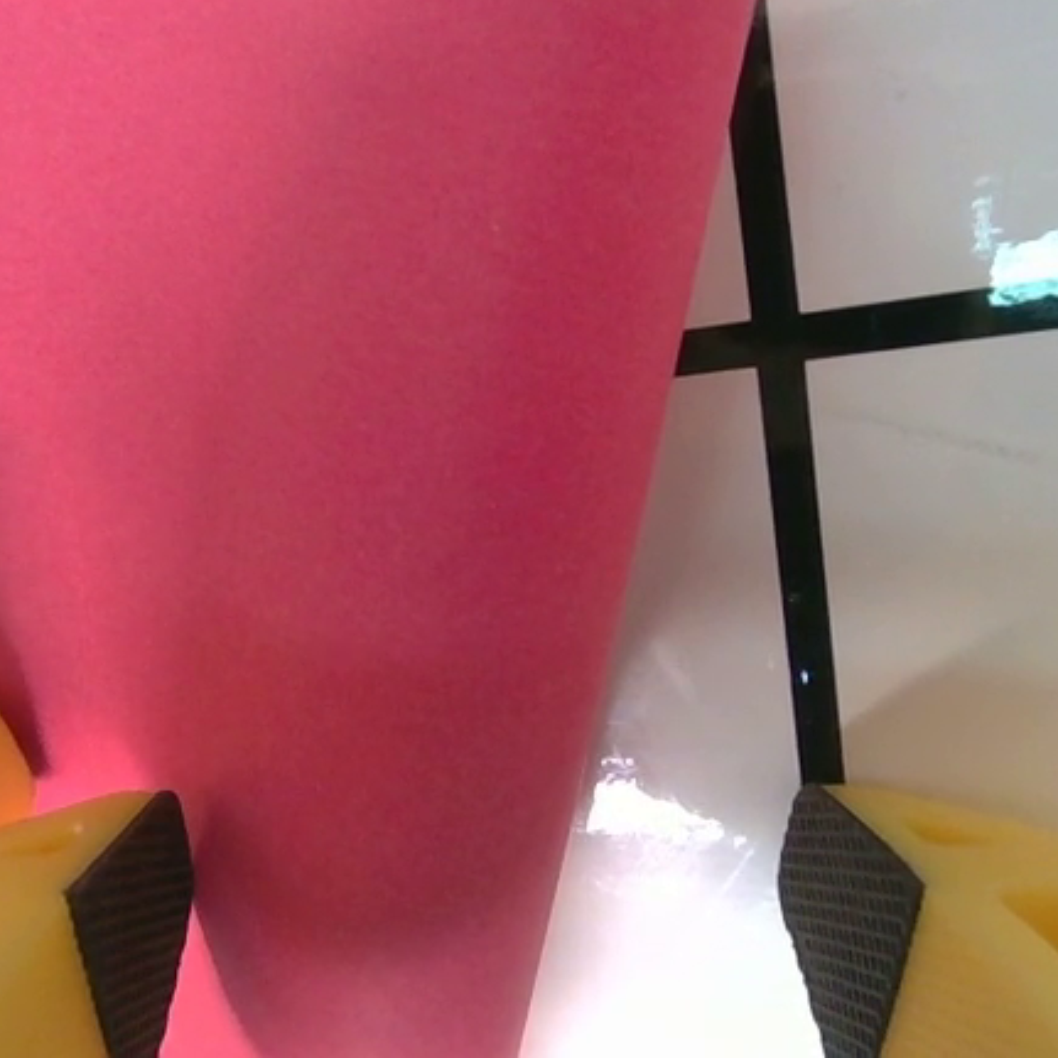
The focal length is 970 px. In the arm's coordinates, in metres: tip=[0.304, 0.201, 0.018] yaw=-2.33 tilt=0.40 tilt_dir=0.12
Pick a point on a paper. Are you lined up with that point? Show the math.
Paper: pixel (308, 209)
Where the gripper would land: (497, 823)
Offset right in the picture ≈ -0.016 m
Offset up in the picture ≈ 0.059 m
Picture right, in the arm's axes = (cos(yaw), sin(yaw)) = (cos(-2.33), sin(-2.33)) = (-0.688, -0.725)
Picture up, in the arm's axes = (-sin(yaw), cos(yaw)) = (0.725, -0.688)
Move = offset right × picture right + offset up × picture up = -0.016 × (-0.688, -0.725) + 0.059 × (0.725, -0.688) = (0.054, -0.029) m
Target = tip + move = (0.304, 0.201) + (0.054, -0.029) = (0.358, 0.172) m
Length of the move = √(0.054² + (-0.029)²) = 0.061 m
Lined up (within 0.02 m)? 0.061 ≥ 0.02, so no
